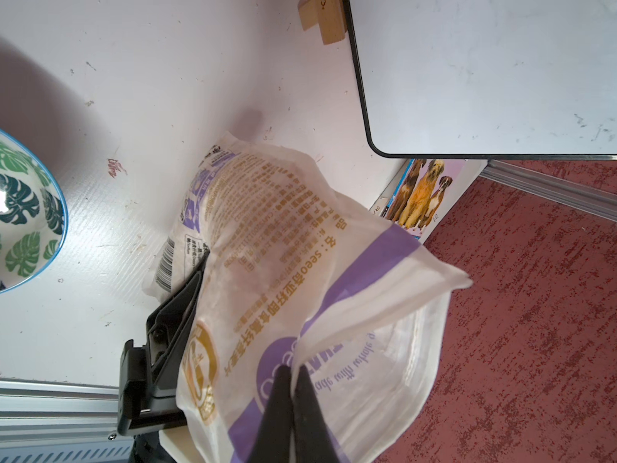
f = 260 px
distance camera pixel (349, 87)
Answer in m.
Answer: Depth: 0.324 m.
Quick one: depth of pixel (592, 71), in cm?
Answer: Maybe 19.4 cm.
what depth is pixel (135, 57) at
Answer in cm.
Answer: Estimated at 19.6 cm.
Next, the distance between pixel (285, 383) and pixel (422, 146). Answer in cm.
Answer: Roughly 27.7 cm in a straight line.
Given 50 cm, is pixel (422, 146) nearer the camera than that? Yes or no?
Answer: Yes
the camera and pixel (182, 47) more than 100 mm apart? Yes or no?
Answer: Yes
